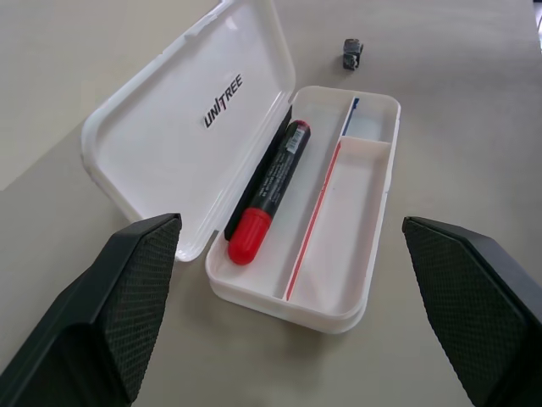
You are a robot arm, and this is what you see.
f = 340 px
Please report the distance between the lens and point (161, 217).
98 millimeters
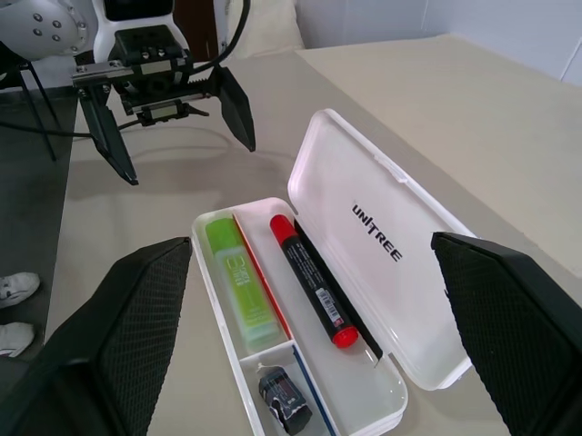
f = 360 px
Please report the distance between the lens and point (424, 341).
200 millimeters
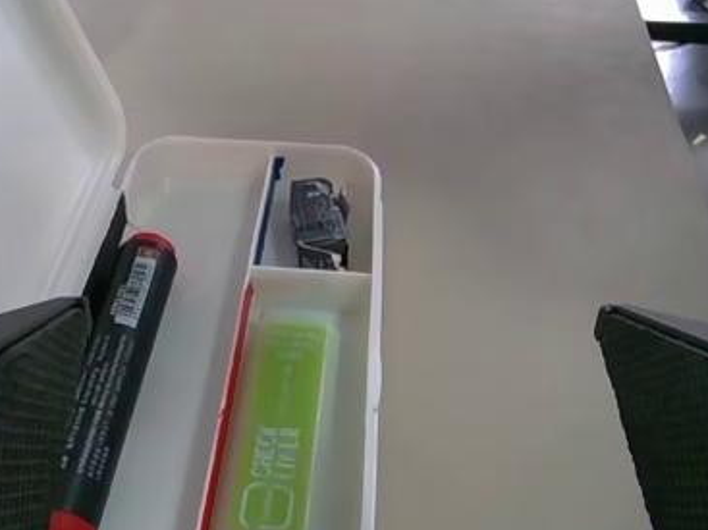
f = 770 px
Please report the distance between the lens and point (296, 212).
250 millimeters
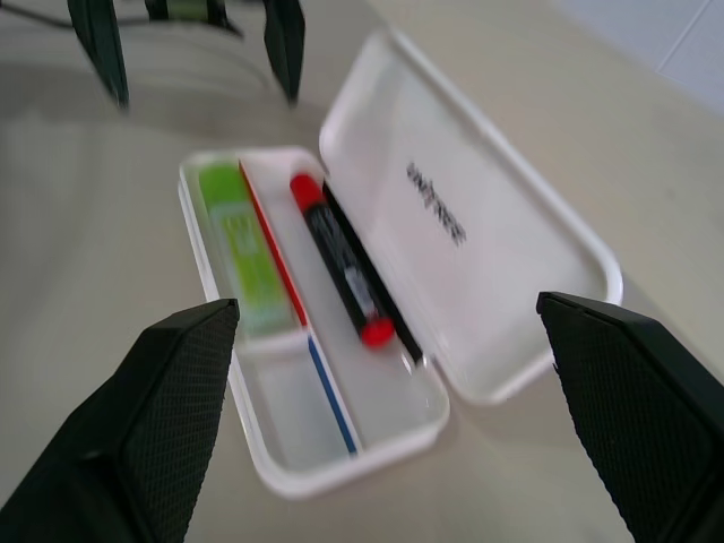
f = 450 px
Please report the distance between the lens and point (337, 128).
270 millimeters
